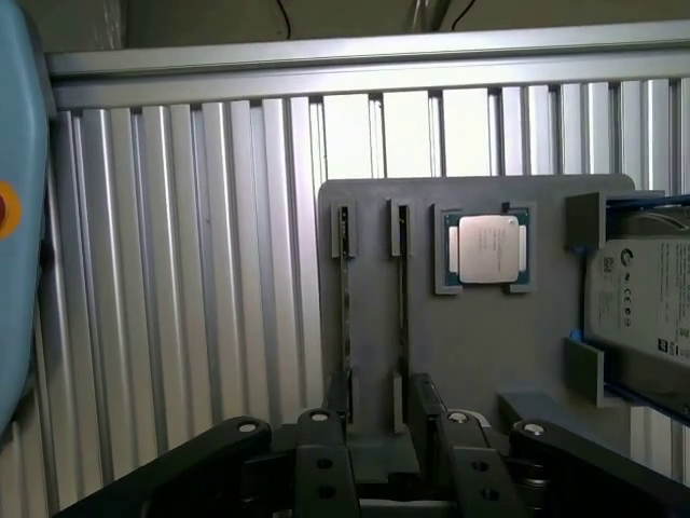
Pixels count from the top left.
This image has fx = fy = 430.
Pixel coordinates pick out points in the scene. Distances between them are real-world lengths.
The direct distance between the spot at pixel <677, 425> and the spot at pixel <423, 340> works out to 191 mm.
The spot at pixel <416, 72> lies at a distance from the spot at pixel <478, 175> of about 80 mm.
The image puts the spot at pixel <597, 378> at a depth of 243 mm.
Relative to the camera, the spot at pixel <416, 72> sits at a depth of 281 mm.
The distance from the camera to the spot at pixel <677, 425> is 293 mm.
Measured from the camera, the spot at pixel <423, 340> is 281 mm away.
Relative to the camera, the spot at pixel <478, 175> sits at a depth of 284 mm.
A straight line from the spot at pixel <139, 378> to the spot at pixel <579, 56> would be 370 mm long.
